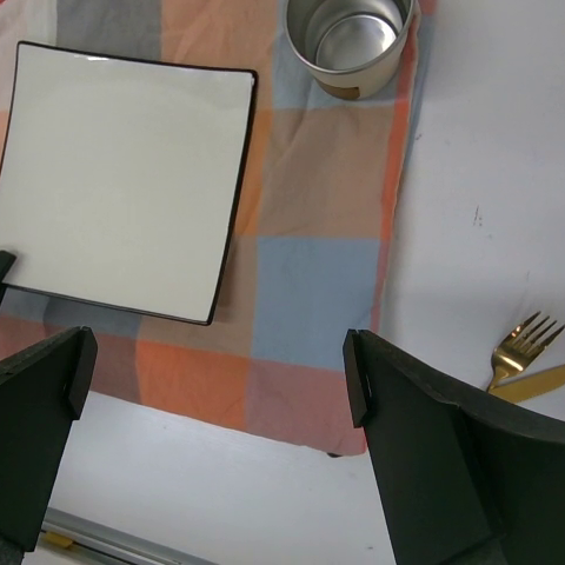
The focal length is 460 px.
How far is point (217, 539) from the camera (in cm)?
43.0
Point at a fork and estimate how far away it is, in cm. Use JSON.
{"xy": [516, 352], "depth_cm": 33.3}
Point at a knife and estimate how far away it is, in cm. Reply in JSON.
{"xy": [550, 379], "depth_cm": 32.8}
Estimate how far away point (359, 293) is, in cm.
35.6
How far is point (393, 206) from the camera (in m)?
0.340
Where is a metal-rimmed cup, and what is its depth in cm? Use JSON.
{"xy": [349, 41], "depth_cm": 35.4}
